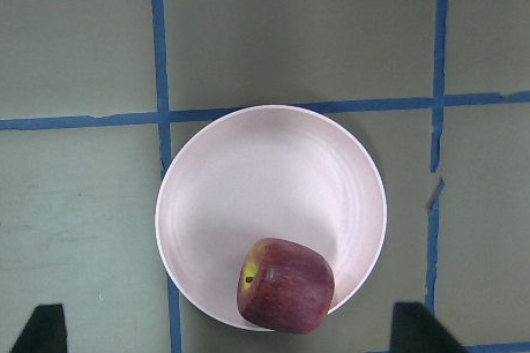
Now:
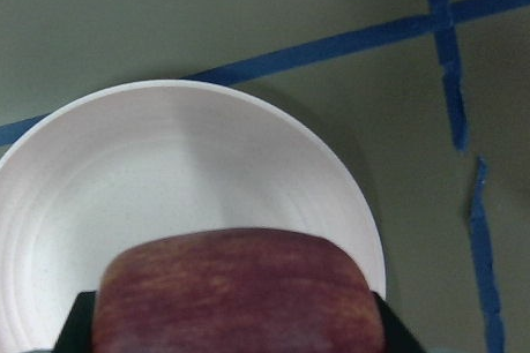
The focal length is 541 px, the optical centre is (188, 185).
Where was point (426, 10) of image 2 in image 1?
[431, 96]
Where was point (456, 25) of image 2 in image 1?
[444, 107]
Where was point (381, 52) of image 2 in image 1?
[404, 112]
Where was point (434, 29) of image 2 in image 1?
[433, 106]
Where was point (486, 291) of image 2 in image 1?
[430, 251]
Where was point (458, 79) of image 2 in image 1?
[440, 135]
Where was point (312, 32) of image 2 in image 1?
[370, 94]
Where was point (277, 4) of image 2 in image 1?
[356, 75]
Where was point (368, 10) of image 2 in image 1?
[402, 89]
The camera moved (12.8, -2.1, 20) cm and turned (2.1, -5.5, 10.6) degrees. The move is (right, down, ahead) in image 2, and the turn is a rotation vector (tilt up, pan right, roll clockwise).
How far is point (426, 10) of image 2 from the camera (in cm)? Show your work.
In image 1: (431, 96)
Lens distortion: small
Without the rotation = (431, 96) rotated by (-2.1, 5.5, -10.6) degrees = (474, 63)
Parallax in y = 63 - 10 = 53 px
Pixels from centre = 63 - 185 = -122 px
Depth = (focal length * move down - pixels from centre * move ahead) / parallax = (541 * (-2.1) - (-122) * 20) / 53 = (-1136.1 - (-2440)) / 53 = 1303.9 / 53 = 24.6 cm
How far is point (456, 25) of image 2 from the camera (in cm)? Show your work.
In image 1: (444, 107)
Lens distortion: small
Without the rotation = (444, 107) rotated by (-2.1, 5.5, -10.6) degrees = (490, 71)
Parallax in y = 71 - 25 = 46 px
Pixels from centre = 71 - 185 = -114 px
Depth = (focal length * move down - pixels from centre * move ahead) / parallax = (541 * (-2.1) - (-114) * 20) / 46 = (-1136.1 - (-2280)) / 46 = 1143.9 / 46 = 24.9 cm
